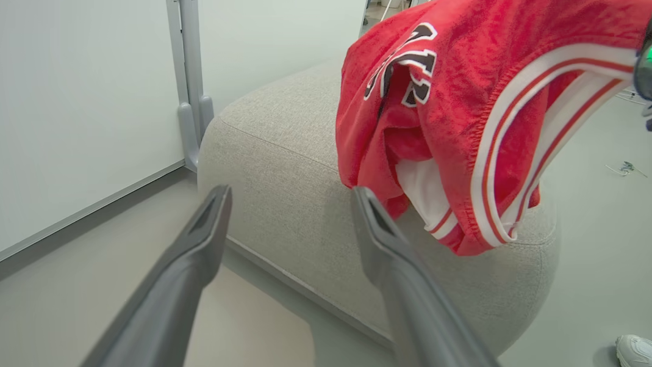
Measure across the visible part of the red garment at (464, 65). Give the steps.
Actual size: about 14.8 cm
Endpoints: (395, 15), (566, 139)
Size in the image = sqrt((566 - 395)^2 + (139 - 15)^2) = 211 px
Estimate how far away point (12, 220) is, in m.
0.53
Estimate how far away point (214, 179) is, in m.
0.51
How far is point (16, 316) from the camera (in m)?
0.51
